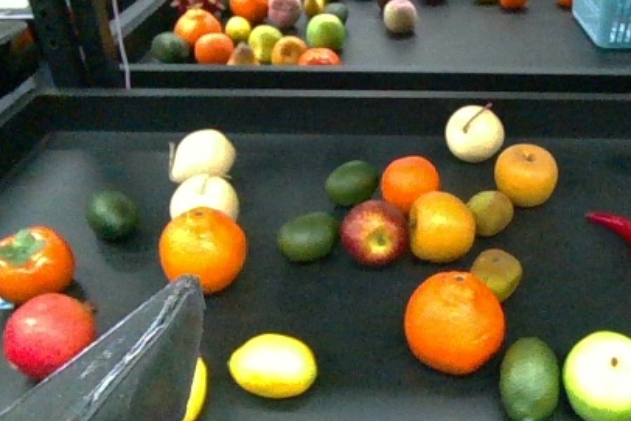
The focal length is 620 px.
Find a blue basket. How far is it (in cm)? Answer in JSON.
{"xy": [625, 10], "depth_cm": 135.5}
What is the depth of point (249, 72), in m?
1.12
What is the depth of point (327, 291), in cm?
71.0
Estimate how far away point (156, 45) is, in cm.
133.4
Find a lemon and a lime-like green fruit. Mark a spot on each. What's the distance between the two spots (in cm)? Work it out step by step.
Lemon: at (272, 364), depth ≈ 57.4 cm
Lime-like green fruit: at (529, 367), depth ≈ 55.8 cm
Offset in the image plane ≈ 23.5 cm
Depth offset = 57.4 - 55.8 = 1.6 cm
Total distance = sqrt(offset in the image plane^2 + depth offset^2) = sqrt(23.5^2 + 1.6^2) = 23.6 cm
